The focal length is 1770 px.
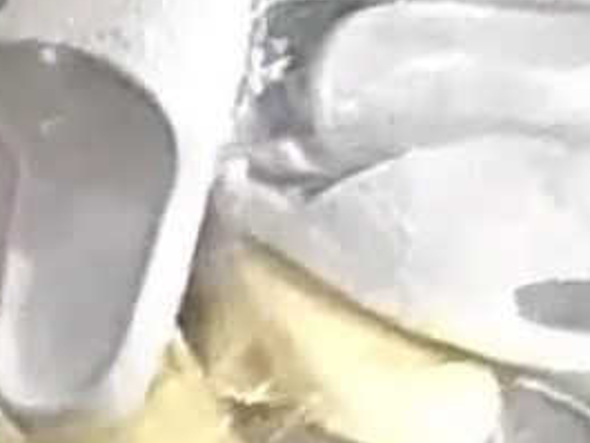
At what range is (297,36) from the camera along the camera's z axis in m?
0.864

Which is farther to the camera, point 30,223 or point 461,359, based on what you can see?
point 30,223

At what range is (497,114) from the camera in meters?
0.828

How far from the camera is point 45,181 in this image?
805mm

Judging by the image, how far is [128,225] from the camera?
31.39 inches

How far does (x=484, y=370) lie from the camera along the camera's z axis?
0.731 meters

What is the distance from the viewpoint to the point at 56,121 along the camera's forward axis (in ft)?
2.627

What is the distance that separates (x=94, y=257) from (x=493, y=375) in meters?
0.190

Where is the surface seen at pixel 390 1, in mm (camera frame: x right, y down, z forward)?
(44, -102, 845)

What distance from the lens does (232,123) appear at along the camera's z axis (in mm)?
809

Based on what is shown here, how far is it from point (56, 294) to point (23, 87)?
0.332 ft

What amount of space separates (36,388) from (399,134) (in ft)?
0.676

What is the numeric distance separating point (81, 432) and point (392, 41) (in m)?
0.234

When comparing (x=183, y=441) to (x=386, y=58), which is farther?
(x=386, y=58)

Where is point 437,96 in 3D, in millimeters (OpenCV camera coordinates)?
(65, -57, 835)

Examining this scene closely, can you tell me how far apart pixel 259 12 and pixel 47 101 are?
0.350 ft

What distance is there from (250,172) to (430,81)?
9.9 cm

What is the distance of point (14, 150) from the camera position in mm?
822

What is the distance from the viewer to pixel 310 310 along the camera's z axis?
2.505ft

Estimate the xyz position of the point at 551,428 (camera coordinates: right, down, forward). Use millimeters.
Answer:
(121, 98, 854)
